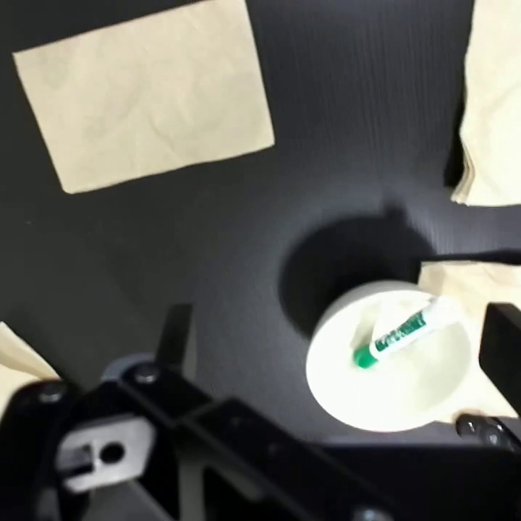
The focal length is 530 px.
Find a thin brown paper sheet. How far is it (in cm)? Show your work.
Pixel: (143, 89)
Opposite edges: (37, 123), (259, 68)
Apparent span = sqrt((259 - 37)**2 + (123 - 68)**2) = 229 px
True span ~ 16.7 cm
Distance = focal length * true span / apparent span = 530 * 16.7 / 229 = 38.7 cm
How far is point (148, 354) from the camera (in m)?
0.484
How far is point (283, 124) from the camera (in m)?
0.388
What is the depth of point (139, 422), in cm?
11.0
